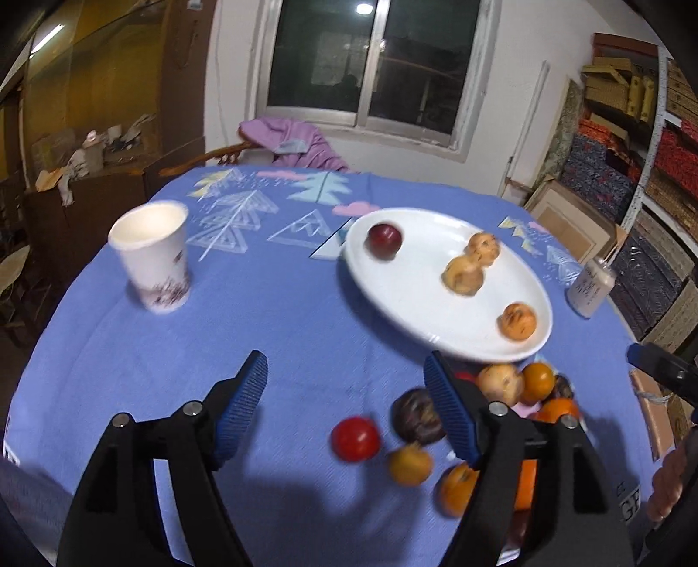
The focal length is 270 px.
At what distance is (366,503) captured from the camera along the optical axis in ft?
0.420

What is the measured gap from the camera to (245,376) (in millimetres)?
91

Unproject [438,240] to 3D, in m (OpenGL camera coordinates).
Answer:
(0.133, 0.067, -0.360)

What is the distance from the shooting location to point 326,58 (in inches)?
39.51

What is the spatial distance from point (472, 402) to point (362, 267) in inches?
8.19

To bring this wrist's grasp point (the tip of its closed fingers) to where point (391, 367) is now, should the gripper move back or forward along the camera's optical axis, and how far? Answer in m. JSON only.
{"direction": "forward", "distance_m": 0.081}

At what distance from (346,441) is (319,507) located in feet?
0.163

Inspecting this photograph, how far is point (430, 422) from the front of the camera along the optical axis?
0.517 ft

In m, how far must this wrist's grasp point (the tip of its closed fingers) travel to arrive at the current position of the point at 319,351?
0.087

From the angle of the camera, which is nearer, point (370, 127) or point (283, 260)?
point (283, 260)

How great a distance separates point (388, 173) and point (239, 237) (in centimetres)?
120.0

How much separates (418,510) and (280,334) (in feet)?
0.575

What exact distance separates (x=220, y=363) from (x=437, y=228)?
12.84 inches

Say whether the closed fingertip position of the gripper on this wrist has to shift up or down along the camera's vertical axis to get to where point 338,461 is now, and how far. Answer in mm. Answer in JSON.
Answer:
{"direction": "down", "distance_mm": 79}

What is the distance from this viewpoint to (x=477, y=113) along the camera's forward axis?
1071 millimetres

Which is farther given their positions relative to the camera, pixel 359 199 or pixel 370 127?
pixel 370 127

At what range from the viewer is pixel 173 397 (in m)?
0.156

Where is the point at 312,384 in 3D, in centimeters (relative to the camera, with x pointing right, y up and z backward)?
(-2.4, -7.2, -19.1)

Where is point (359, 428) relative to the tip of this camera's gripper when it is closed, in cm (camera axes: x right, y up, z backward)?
(0.9, -5.0, -1.4)

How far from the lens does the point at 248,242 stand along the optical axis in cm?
31.2

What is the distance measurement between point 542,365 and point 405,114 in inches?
56.96

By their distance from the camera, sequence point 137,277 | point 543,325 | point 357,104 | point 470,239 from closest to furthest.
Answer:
1. point 137,277
2. point 543,325
3. point 470,239
4. point 357,104

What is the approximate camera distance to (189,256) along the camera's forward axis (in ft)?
0.907

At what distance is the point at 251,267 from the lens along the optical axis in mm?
279

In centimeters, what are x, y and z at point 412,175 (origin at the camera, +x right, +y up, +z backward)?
(36.9, 60.5, -132.5)

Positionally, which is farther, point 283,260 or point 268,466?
point 283,260

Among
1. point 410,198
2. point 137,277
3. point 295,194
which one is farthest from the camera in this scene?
point 410,198
